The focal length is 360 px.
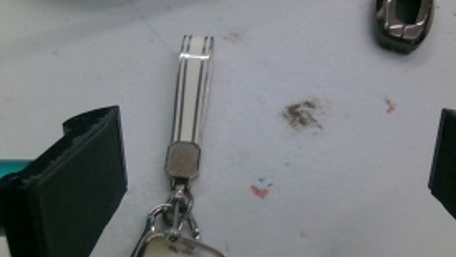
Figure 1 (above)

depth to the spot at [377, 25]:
0.24 m
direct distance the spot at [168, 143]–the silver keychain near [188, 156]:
0.02 m
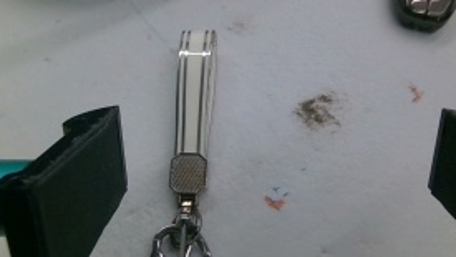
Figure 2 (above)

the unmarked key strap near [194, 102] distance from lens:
0.18 m
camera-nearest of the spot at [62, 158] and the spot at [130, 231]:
The spot at [62, 158]
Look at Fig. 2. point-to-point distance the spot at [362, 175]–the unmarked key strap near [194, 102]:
0.09 m
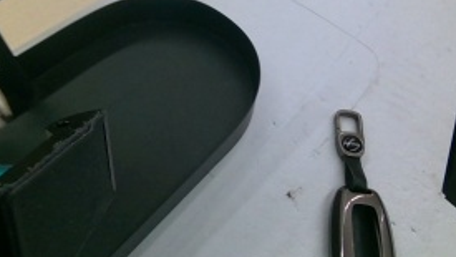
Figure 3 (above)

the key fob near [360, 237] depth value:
0.23 m
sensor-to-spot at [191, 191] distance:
0.25 m
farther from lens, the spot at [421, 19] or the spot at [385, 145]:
The spot at [421, 19]
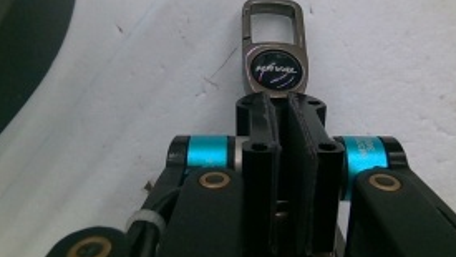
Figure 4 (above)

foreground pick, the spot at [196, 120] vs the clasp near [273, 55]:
The clasp near [273, 55]
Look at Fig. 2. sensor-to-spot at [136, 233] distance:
0.16 m
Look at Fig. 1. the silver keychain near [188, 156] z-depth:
0.18 m
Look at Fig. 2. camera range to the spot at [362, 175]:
0.17 m
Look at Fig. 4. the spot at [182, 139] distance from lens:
0.09 m
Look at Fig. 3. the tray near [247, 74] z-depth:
0.30 m
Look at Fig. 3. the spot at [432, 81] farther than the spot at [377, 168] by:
0.04 m
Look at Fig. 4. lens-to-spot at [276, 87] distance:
0.10 m
